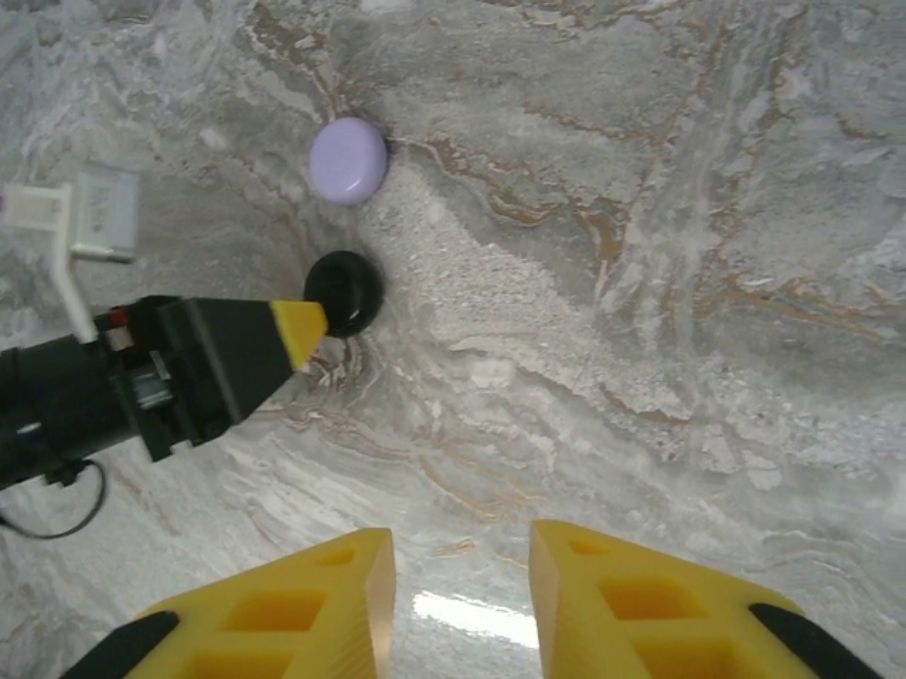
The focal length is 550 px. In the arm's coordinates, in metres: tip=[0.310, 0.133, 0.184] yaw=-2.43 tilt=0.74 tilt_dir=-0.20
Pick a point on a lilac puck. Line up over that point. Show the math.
Lilac puck: at (347, 163)
Where the gripper would land: (648, 458)
Error right in the image ≈ -0.146 m
Error up in the image ≈ 0.160 m
Image right, in the arm's axes = (cos(yaw), sin(yaw)) = (cos(-2.43), sin(-2.43)) = (-0.757, -0.653)
Image up, in the arm's axes = (-sin(yaw), cos(yaw)) = (0.653, -0.757)
Move = error right * image right + error up * image up = -0.146 * (-0.757, -0.653) + 0.160 * (0.653, -0.757) = (0.215, -0.026) m
Goal = tip + move = (0.310, 0.133) + (0.215, -0.026) = (0.525, 0.107) m
Length of the move = sqrt(0.215^2 + (-0.026)^2) = 0.217 m
Lined up before moving (within 0.02 m)? 0.217 >= 0.02, so no
